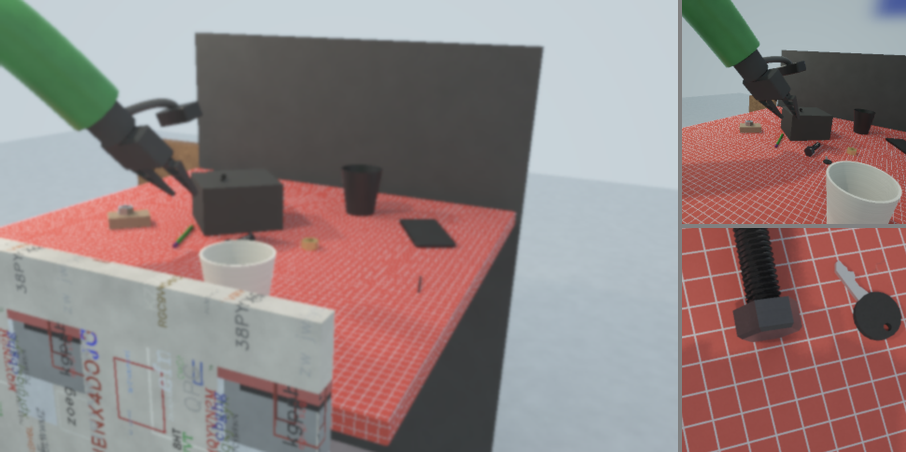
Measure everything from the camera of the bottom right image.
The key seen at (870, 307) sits 23.4 cm from the camera.
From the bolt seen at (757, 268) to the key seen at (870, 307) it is 6.0 cm.
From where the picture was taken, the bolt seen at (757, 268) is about 20.8 cm away.
